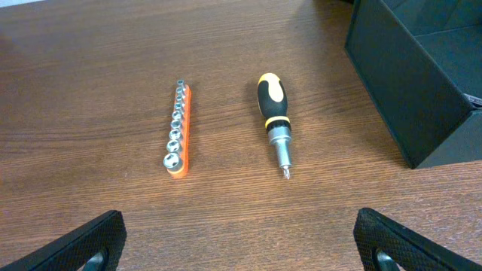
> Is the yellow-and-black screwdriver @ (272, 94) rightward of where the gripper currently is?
Yep
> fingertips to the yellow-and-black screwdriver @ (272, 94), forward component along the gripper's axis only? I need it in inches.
Measured along the approach axis, the fingertips are short of the yellow-and-black screwdriver @ (272, 94) by 6.7 inches.
